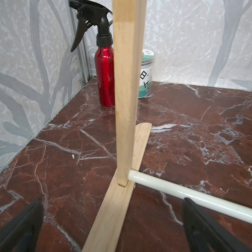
Ignoring sideways offset, the red spray bottle at (105, 71) is ahead of the fingertips along the approach axis by 24.0 cm.
To line up with the red spray bottle at (105, 71), the gripper must shift left.
According to the wrist camera, the red spray bottle at (105, 71) sits relative to the claw's center line at 4.9 cm up.
